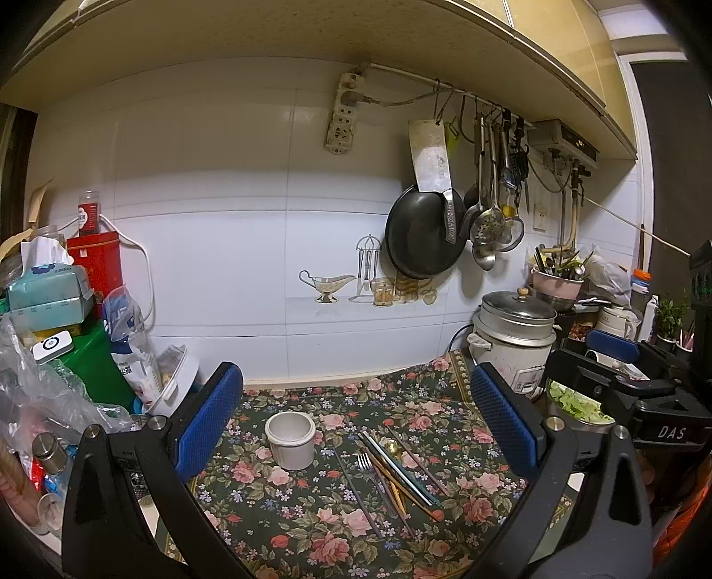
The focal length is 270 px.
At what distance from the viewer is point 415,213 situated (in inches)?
22.35

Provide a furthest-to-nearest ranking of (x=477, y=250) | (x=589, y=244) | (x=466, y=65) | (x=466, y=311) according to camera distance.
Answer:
(x=589, y=244), (x=466, y=311), (x=477, y=250), (x=466, y=65)

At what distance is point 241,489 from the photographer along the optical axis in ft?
1.179

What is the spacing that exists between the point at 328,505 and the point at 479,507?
0.892 feet

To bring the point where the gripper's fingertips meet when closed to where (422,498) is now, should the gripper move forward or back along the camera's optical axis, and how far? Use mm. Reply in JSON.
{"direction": "forward", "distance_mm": 242}

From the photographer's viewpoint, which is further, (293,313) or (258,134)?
(293,313)

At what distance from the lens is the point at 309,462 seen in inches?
17.57

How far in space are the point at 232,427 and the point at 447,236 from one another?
2.119 feet

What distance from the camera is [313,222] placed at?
59.3 centimetres

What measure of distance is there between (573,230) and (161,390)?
1.302 meters

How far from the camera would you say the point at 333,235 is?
0.613 m

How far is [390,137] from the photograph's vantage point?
0.585 meters

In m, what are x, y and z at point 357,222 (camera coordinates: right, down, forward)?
(0.001, -0.149, 0.621)

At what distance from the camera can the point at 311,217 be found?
589 mm

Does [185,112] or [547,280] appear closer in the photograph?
[185,112]

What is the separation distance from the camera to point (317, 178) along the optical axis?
1.862ft

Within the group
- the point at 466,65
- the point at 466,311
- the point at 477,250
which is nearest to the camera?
the point at 466,65

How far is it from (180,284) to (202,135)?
341mm

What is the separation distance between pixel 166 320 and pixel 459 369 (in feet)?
2.501

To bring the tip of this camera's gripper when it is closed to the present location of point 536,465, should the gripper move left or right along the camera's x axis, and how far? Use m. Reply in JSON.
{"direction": "right", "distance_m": 0.052}

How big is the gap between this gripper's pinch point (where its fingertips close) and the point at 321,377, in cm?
60.9

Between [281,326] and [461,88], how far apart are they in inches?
30.08

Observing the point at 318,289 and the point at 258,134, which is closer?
the point at 258,134

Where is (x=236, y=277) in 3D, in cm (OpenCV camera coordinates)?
(-27.0, -2.2, 57.3)

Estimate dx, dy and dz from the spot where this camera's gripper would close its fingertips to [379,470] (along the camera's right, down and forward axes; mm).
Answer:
(44, 318, 311)

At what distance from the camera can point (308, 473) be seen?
42.7 cm

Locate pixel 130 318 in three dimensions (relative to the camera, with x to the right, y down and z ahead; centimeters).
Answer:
(-45.7, 6.4, 41.0)
